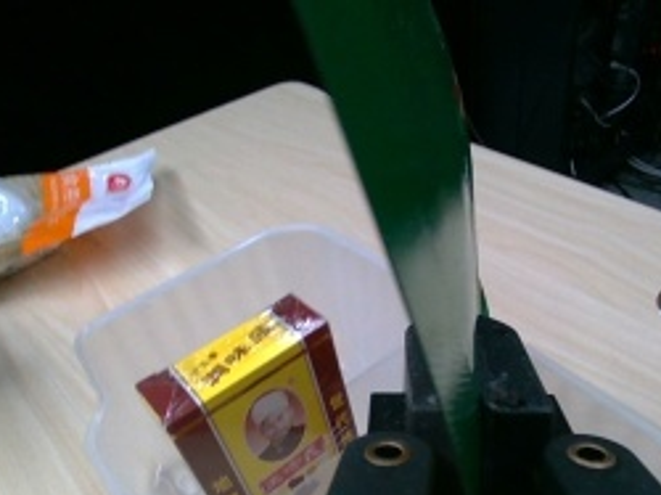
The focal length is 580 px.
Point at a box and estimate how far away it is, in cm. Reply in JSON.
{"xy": [249, 403], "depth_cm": 17.9}
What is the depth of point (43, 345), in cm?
38.3
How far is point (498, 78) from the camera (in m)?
1.433
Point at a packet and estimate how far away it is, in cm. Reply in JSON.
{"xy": [14, 215], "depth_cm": 45.1}
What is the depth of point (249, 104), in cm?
65.7
